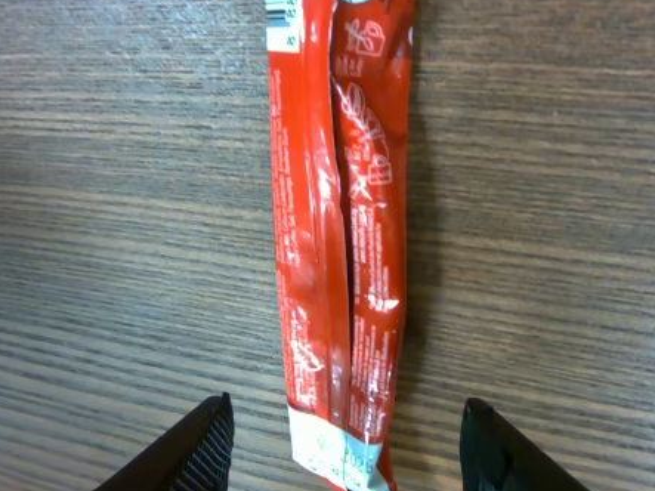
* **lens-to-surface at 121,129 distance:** 11.7 cm
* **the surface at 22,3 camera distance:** 11.3 cm
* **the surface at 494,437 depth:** 7.3 cm
